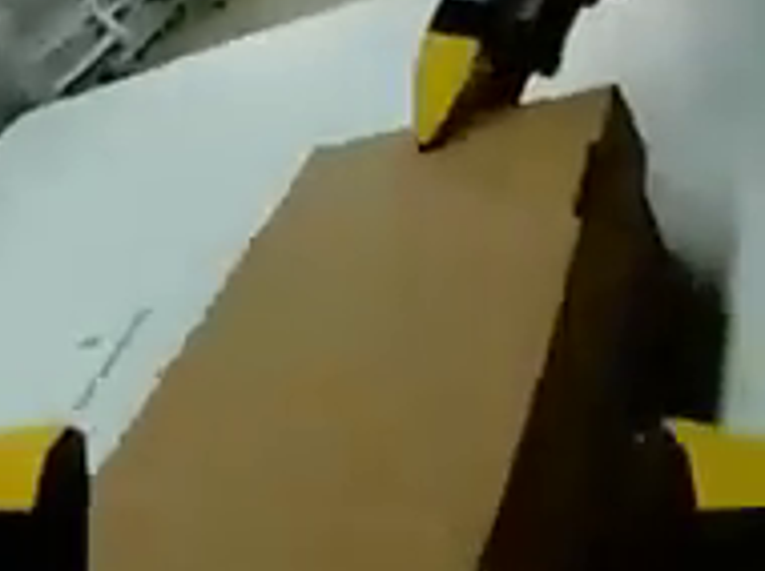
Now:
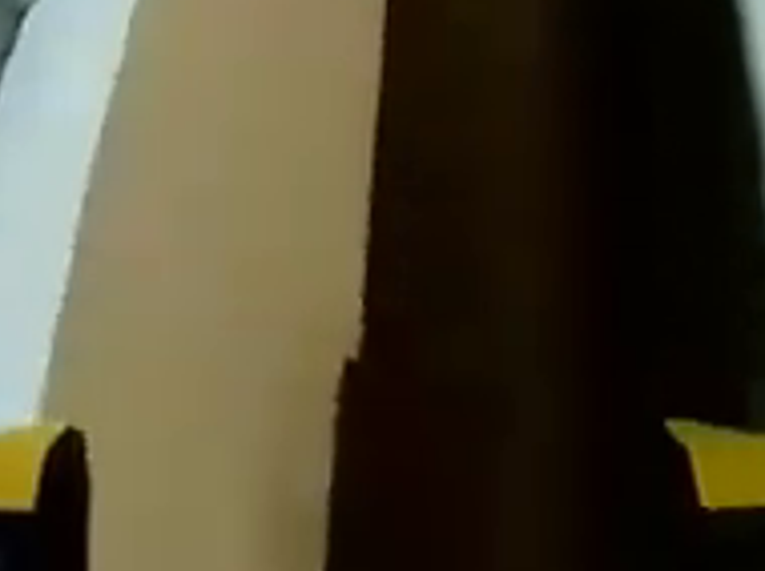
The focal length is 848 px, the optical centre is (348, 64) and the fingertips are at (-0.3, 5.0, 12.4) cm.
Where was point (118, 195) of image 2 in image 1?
[208, 385]
